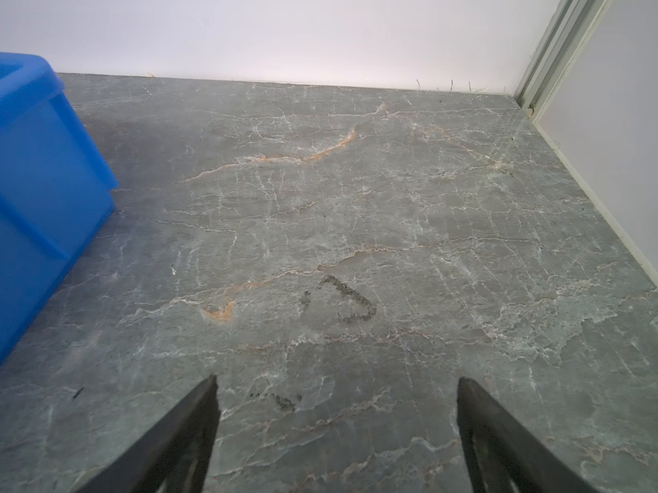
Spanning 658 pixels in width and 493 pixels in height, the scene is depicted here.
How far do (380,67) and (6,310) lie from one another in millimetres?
425

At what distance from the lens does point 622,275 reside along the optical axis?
20.1 centimetres

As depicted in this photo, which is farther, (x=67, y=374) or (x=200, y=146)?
(x=200, y=146)

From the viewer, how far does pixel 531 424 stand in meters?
0.147

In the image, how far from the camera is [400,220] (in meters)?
0.227

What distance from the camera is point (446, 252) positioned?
0.210 metres

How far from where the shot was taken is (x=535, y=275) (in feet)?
0.653

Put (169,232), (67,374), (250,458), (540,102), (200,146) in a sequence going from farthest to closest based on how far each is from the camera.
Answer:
(540,102)
(200,146)
(169,232)
(67,374)
(250,458)

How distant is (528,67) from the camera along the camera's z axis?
14.58 inches

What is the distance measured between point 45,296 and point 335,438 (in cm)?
19.3

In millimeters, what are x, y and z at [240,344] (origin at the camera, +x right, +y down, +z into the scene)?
(-52, 54, 168)

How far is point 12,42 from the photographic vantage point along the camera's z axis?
0.368 m

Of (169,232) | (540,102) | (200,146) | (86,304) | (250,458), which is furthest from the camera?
(540,102)

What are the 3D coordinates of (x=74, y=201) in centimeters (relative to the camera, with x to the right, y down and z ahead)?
(-16.8, -2.8, 18.8)

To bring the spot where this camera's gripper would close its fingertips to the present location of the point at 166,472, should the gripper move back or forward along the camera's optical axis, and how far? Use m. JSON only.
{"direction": "back", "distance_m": 0.025}

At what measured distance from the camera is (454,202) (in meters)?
0.241

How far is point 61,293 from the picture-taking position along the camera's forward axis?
185 mm

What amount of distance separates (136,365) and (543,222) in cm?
31.0

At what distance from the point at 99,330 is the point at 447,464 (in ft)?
0.672

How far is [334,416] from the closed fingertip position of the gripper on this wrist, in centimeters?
6.3

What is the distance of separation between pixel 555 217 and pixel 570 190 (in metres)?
0.046

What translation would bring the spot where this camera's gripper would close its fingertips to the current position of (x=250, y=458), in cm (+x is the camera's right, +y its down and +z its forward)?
(-3.9, 4.8, 4.2)

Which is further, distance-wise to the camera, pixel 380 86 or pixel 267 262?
pixel 380 86

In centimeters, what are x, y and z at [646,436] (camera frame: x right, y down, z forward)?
(16.7, 9.4, 14.4)

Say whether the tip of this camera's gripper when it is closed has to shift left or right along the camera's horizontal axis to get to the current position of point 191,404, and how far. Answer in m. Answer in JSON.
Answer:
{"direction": "left", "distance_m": 0.041}

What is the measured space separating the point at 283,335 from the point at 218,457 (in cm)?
6.2

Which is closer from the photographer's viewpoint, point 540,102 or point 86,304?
point 86,304
